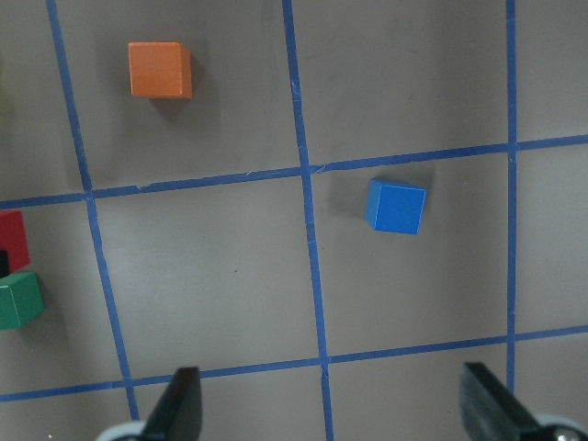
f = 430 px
What's the horizontal offset of the red block near (x=13, y=238) from the tool tip in this view? No need to be exact.
Taken left-right from the claw, the red block near (x=13, y=238) is located 28 cm left.
Before approaching the blue block near (x=395, y=202), how far must I move horizontally and vertically to be lined up? No need to be exact.
The lateral and vertical move bringing the gripper in line with the blue block near (x=395, y=202) is 9 cm right and 4 cm up.
Robot self-check: advance 54 cm in gripper direction; still short of the red block near (x=13, y=238)? Answer yes or no.
no
What is the projected distance from the fingertips to the green block near (x=21, y=302) along the approach direction? No need to be exact.
Projected onto the approach axis, the distance from the fingertips to the green block near (x=21, y=302) comes to 30 cm.
Which side would I find the green block near (x=21, y=302) on relative to my fingers, left or right?
With respect to the fingers, the green block near (x=21, y=302) is located on the left.
Going 60 cm along the direction the fingers point: short of the blue block near (x=395, y=202) still? Answer yes or no.
no
